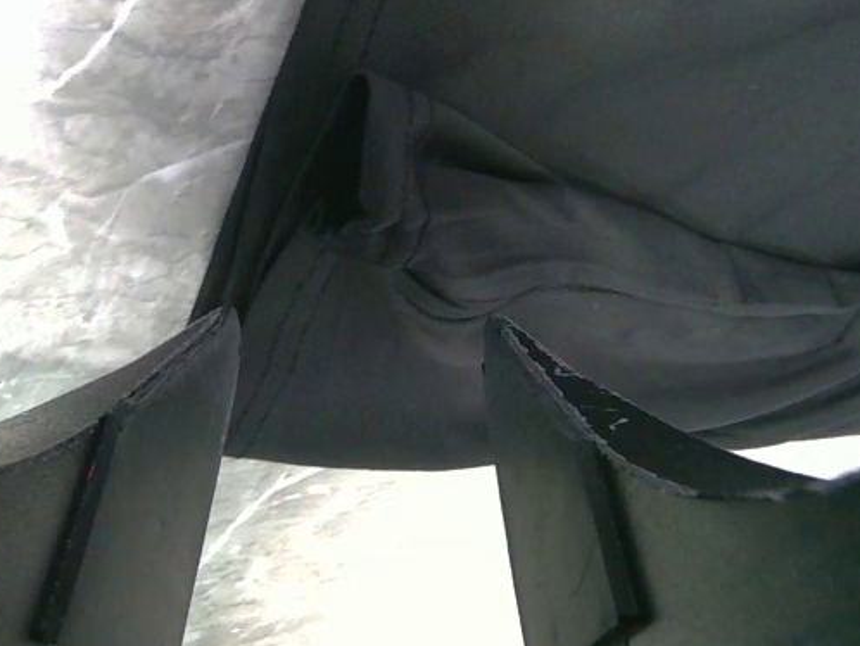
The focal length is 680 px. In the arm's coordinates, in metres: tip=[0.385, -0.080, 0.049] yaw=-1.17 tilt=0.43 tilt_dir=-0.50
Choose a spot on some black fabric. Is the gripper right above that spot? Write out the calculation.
Black fabric: at (682, 30)
Spot straight below the gripper: (322, 251)
Gap right in the picture: about 0.100 m
Gap up in the picture: about 0.047 m
Picture right, in the arm's axes = (cos(yaw), sin(yaw)) = (cos(-1.17), sin(-1.17)) = (0.390, -0.921)
Picture up, in the arm's axes = (-sin(yaw), cos(yaw)) = (0.921, 0.390)
Move = gap right * picture right + gap up * picture up = 0.100 * (0.390, -0.921) + 0.047 * (0.921, 0.390) = (0.082, -0.074) m
New position = tip + move = (0.385, -0.080) + (0.082, -0.074) = (0.467, -0.154) m
Distance to move = sqrt(0.082^2 + (-0.074)^2) = 0.110 m
Lined up (within 0.02 m)? 0.110 >= 0.02, so no
